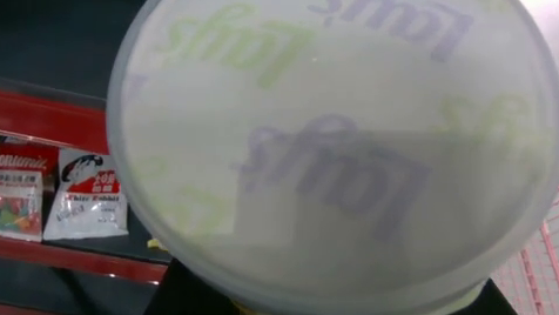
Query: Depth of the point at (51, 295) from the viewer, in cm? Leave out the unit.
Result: 99.0
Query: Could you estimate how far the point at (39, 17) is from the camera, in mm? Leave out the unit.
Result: 363
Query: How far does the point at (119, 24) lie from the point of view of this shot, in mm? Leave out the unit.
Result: 376
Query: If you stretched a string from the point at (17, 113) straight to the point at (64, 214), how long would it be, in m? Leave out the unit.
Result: 0.408
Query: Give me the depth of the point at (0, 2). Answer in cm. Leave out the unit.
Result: 36.6
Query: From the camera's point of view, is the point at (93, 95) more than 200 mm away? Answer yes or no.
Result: Yes.
